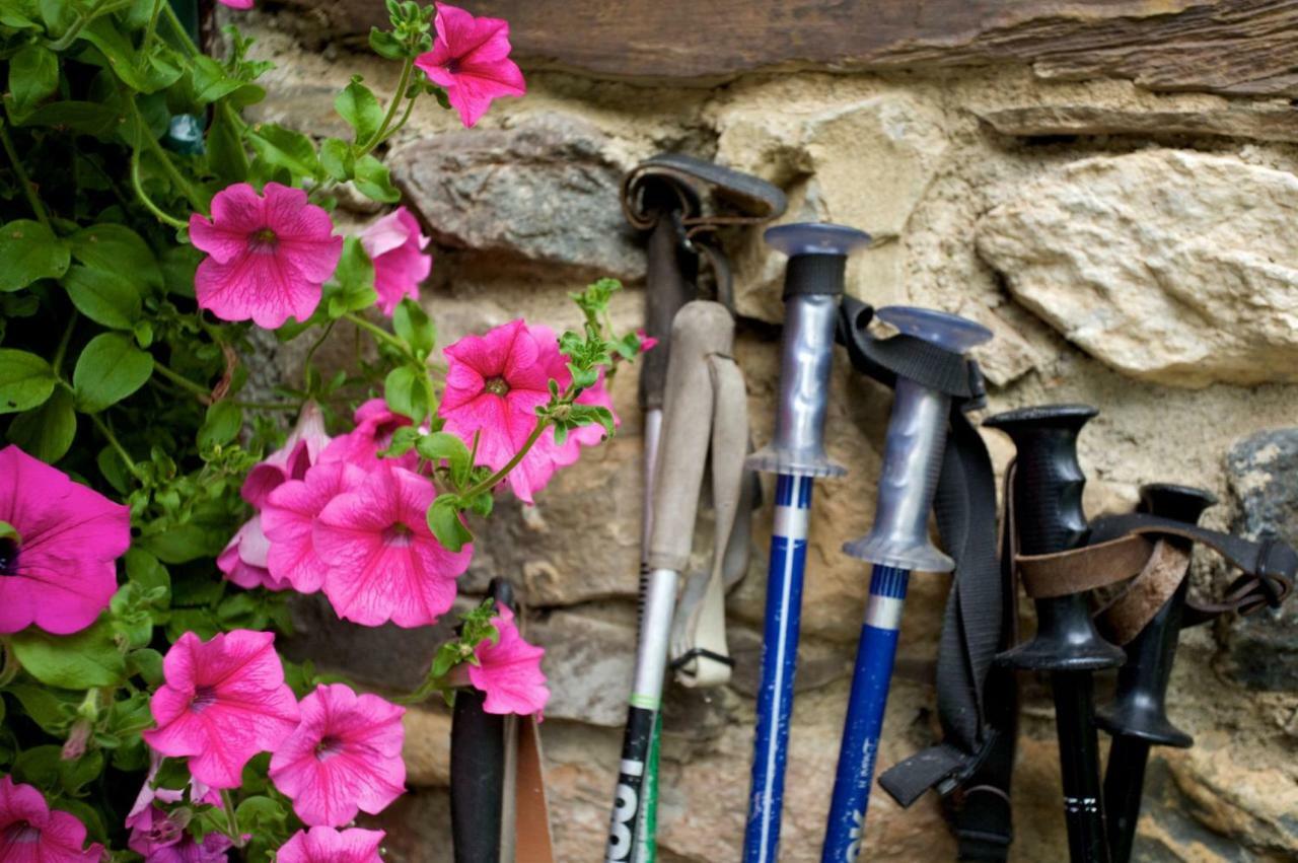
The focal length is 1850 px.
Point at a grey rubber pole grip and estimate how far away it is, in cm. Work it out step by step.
Location: (686, 430)
Edge pixels: (665, 567), (706, 300)
Apparent size = √((706 − 665)² + (567 − 300)²) = 270 px
Physical size ≈ 14.2 cm
Depth = focal length × physical size / apparent size = 1850 × 14.2 / 270 = 97.3 cm
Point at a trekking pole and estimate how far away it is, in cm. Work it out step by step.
Location: (668, 537)
Edge pixels: (618, 861), (708, 304)
Apparent size = √((708 − 618)² + (861 − 304)²) = 564 px
Physical size ≈ 29.4 cm
Depth = focal length × physical size / apparent size = 1850 × 29.4 / 564 = 96.4 cm
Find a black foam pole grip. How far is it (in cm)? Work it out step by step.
Location: (663, 305)
Edge pixels: (650, 409), (671, 214)
Apparent size = √((671 − 650)² + (409 − 214)²) = 196 px
Physical size ≈ 10.7 cm
Depth = focal length × physical size / apparent size = 1850 × 10.7 / 196 = 101.0 cm
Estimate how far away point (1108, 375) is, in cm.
97.2
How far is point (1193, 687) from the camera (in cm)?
95.3
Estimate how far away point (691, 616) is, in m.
0.968
